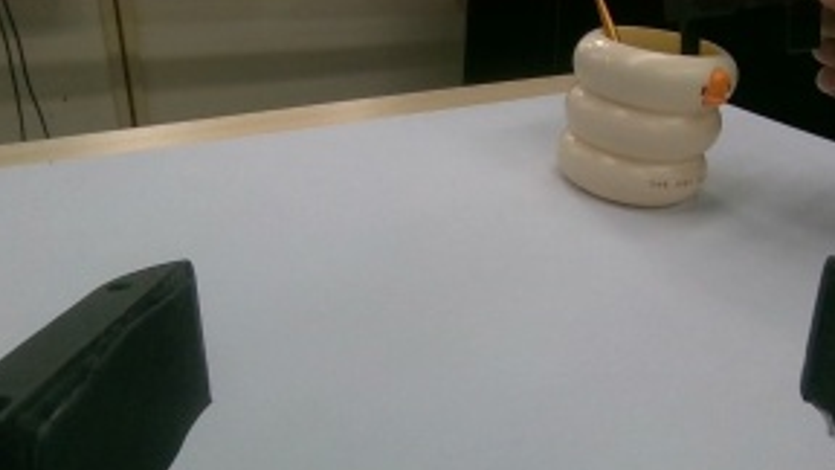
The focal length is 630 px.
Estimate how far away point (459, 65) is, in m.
1.97
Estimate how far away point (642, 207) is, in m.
0.41
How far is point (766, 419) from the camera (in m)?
0.25
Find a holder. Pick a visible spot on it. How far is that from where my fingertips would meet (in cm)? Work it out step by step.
Where the fingertips would meet: pixel (494, 283), depth ~ 11.4 cm
Holder: pixel (645, 117), depth ~ 38.0 cm
Ahead = object depth - fingertip depth = 38.0 - 11.4 = 26.6 cm
Right of the fingertips ~ 11.4 cm
Down from the fingertips ~ -8.2 cm
Straight-line distance = sqrt(ahead**2 + right**2 + down**2) = sqrt(26.6**2 + 11.4**2 + (-8.2)**2) = 30.1 cm
